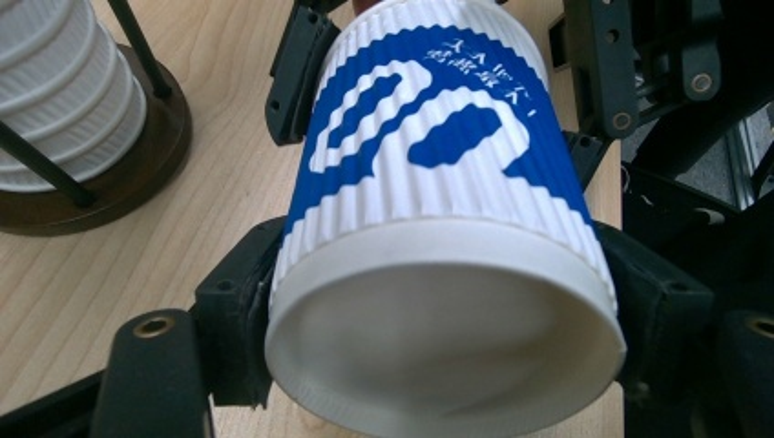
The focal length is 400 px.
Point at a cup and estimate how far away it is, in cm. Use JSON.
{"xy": [429, 183], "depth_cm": 5.8}
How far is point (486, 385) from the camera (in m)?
0.076
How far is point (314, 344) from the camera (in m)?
0.070
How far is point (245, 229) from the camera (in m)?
0.183
